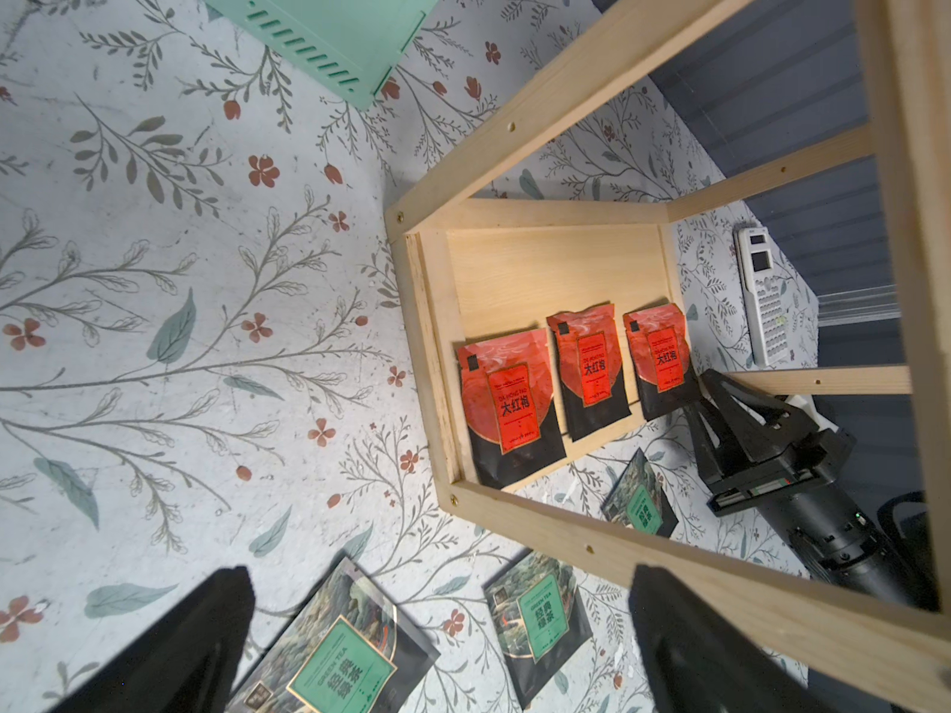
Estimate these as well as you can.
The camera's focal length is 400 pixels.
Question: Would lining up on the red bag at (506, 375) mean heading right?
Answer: yep

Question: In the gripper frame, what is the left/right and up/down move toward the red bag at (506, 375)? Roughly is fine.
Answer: right by 0.05 m and down by 0.04 m

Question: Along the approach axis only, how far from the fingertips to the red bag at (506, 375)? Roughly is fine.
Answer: 0.17 m

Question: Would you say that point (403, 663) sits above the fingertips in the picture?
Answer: nope

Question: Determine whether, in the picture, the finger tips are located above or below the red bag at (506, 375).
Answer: below

